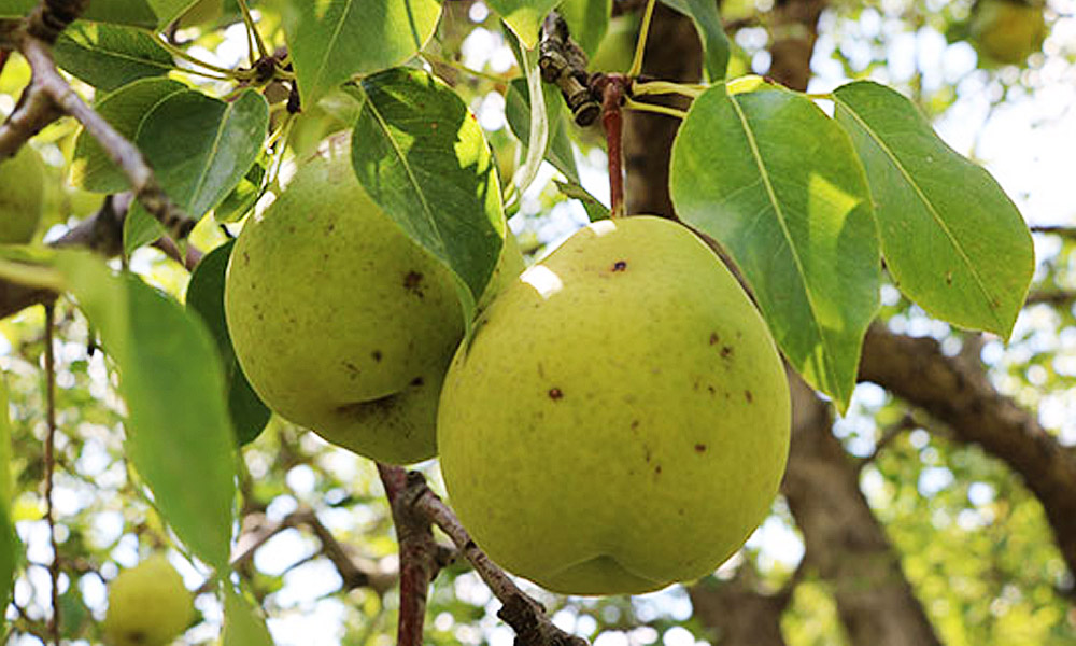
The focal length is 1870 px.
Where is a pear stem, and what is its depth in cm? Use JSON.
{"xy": [613, 135], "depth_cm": 46.0}
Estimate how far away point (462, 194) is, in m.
0.425
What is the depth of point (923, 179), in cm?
44.8
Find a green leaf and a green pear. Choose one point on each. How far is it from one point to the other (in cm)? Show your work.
Green leaf: at (786, 221), depth ~ 40.2 cm
Green pear: at (616, 413), depth ~ 38.6 cm
Gap across the image ~ 5.5 cm
Depth gap = 40.2 - 38.6 = 1.6 cm
Straight-line distance = sqrt(gap across the image**2 + depth gap**2) = sqrt(5.5**2 + 1.6**2) = 5.7 cm
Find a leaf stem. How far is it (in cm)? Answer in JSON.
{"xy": [463, 68], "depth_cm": 49.0}
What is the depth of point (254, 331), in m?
0.439
